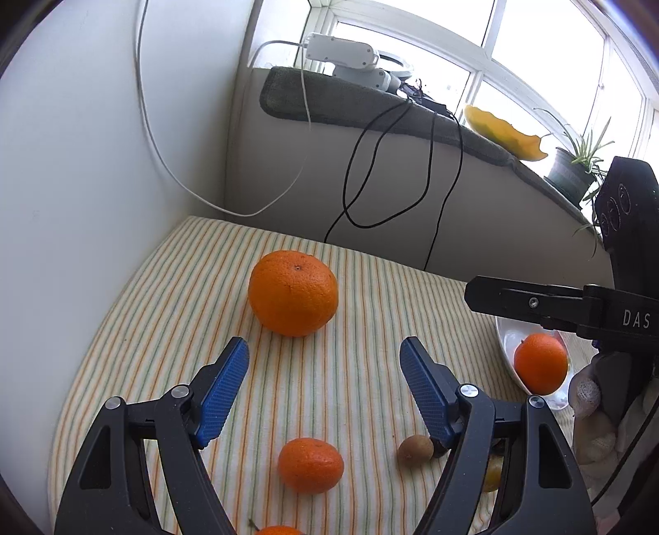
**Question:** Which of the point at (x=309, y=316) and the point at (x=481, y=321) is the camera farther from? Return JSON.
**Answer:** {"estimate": "point at (x=481, y=321)"}

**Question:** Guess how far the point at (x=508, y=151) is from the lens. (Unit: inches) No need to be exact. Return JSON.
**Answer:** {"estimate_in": 13}

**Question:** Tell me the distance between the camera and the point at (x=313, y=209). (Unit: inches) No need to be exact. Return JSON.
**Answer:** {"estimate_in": 17}

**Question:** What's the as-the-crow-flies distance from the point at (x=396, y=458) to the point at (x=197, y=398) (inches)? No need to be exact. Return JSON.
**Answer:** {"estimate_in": 6}

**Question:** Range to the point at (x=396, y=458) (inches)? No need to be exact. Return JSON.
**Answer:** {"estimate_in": 6}

